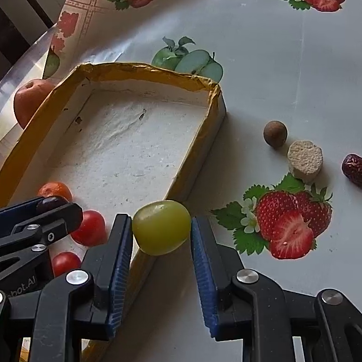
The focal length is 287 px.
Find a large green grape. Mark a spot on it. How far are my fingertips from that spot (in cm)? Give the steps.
Where the fingertips would meet: at (162, 228), depth: about 12.9 cm
Large green grape: at (161, 227), depth: about 11.8 cm
Forward = object depth - fingertip depth = 11.8 - 12.9 = -1.1 cm
Right of the fingertips: about 0.0 cm
Down from the fingertips: about -0.3 cm
Total distance = sqrt(forward^2 + right^2 + down^2) = sqrt((-1.1)^2 + 0.0^2 + (-0.3)^2) = 1.1 cm
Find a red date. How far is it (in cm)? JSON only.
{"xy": [357, 170], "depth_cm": 18.3}
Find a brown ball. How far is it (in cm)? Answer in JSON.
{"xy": [274, 134], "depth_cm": 22.5}
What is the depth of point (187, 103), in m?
0.293
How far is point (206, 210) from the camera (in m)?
0.231
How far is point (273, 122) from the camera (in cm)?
22.9
